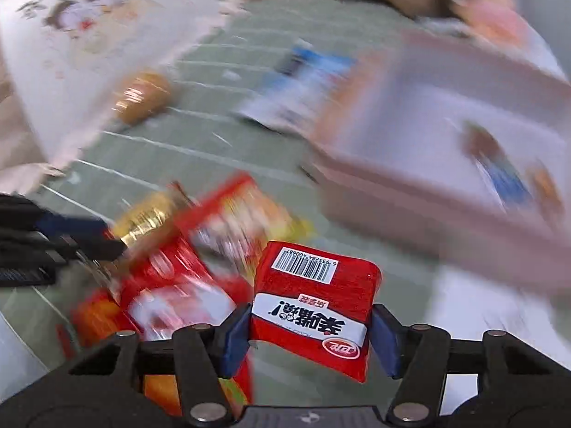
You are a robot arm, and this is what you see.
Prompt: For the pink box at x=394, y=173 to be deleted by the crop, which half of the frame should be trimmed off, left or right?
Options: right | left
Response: right

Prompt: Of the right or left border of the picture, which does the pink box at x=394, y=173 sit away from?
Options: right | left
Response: left

